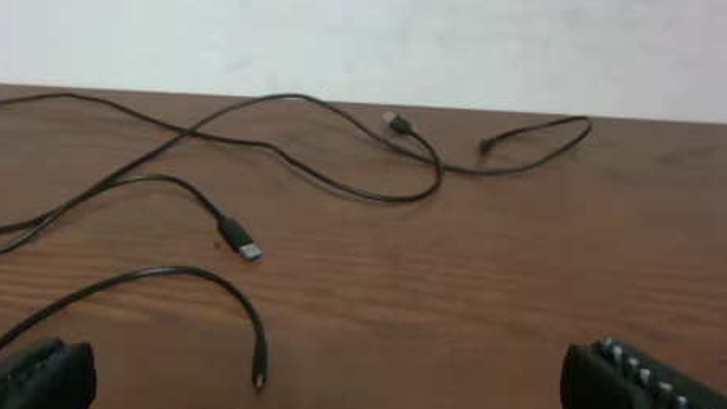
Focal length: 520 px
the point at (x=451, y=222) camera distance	17.0 in
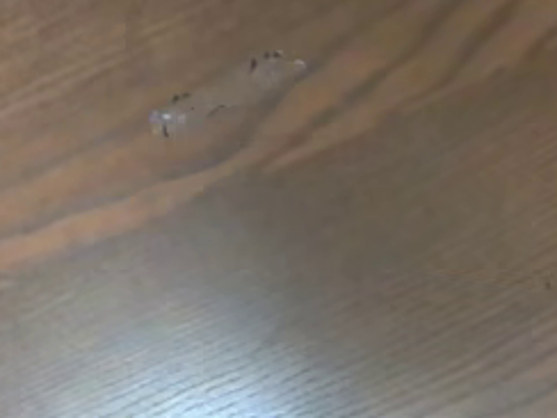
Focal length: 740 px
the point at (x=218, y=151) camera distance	14.7 in
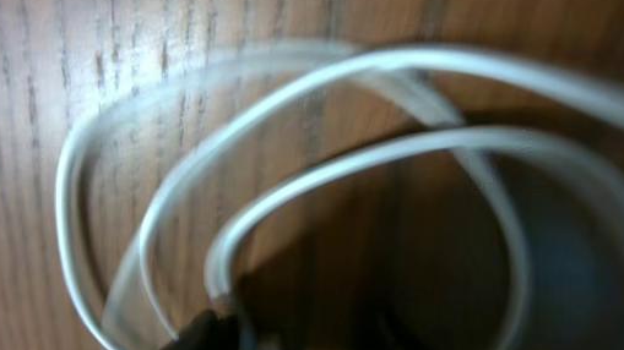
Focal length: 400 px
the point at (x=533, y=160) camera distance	3.0 in
